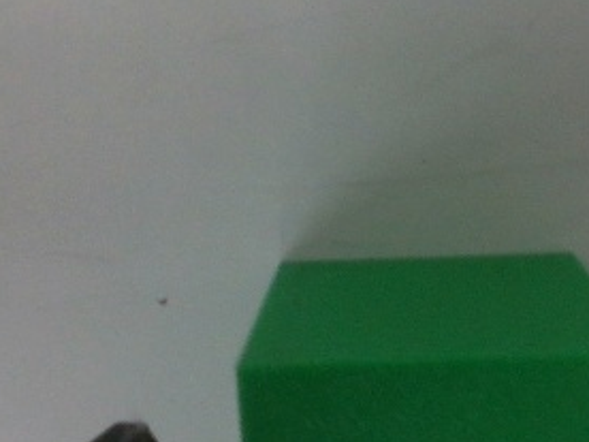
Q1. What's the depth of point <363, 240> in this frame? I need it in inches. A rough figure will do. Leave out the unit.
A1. 6

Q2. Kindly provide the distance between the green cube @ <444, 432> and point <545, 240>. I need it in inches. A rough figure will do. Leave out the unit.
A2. 2

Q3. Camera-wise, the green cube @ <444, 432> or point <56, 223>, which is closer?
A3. green cube @ <444, 432>

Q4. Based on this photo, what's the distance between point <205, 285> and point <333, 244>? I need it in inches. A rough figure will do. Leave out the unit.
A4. 1

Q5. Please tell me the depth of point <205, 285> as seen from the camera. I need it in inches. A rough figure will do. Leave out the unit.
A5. 7

